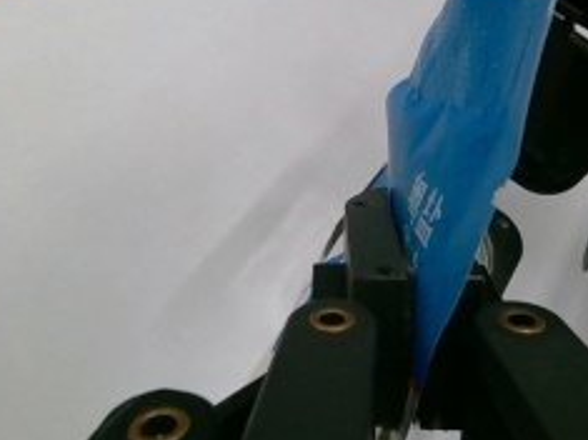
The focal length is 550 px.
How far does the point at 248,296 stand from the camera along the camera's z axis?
289mm

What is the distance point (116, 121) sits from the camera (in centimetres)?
32.9

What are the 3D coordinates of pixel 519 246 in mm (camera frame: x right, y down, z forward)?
(101, 12, 235)

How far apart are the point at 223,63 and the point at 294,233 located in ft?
0.435

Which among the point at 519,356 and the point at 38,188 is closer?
the point at 519,356

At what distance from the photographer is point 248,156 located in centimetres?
33.3

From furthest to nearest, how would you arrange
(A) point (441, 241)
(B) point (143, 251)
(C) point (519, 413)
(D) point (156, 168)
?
1. (D) point (156, 168)
2. (B) point (143, 251)
3. (A) point (441, 241)
4. (C) point (519, 413)

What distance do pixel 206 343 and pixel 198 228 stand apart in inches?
2.55

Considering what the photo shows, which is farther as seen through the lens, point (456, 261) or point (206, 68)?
point (206, 68)

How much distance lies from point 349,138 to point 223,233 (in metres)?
0.108

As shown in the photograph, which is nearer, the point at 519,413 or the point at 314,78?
the point at 519,413

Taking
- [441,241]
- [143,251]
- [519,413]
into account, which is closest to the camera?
[519,413]

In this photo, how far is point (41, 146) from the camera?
31.2 cm

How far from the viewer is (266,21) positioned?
39.4cm

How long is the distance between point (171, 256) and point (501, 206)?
0.212 meters

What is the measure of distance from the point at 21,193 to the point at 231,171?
111mm

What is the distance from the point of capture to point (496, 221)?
0.239 m

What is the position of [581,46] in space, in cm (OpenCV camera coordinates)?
(11.1, -6.7, 20.0)

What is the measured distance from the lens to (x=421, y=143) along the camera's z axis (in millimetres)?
97

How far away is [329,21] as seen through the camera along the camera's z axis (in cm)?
40.7

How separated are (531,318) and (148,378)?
0.724 ft

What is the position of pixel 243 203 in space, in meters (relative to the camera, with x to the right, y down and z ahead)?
(-0.028, -0.009, 0.316)

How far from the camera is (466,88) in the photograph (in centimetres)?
8.4
